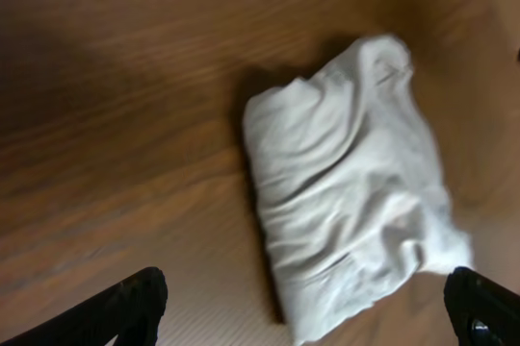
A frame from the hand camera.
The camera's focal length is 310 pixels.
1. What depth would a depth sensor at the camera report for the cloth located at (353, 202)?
around 239 millimeters
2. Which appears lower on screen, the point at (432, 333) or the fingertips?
the point at (432, 333)
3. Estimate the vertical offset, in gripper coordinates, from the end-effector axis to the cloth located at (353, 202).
53 millimeters down
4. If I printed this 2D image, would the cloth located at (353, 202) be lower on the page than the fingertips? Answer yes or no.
no
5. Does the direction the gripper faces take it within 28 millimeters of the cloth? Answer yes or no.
no
